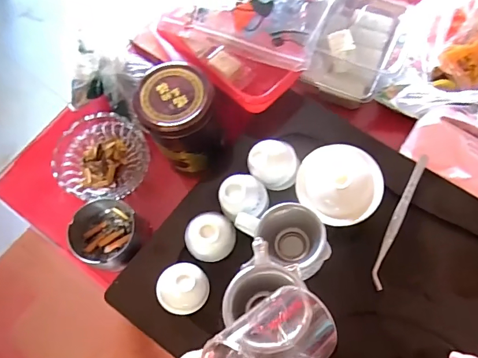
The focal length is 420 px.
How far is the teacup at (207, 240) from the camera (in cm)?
47.4
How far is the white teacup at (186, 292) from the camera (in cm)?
45.8
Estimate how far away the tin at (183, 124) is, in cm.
51.6
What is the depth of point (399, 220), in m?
0.48
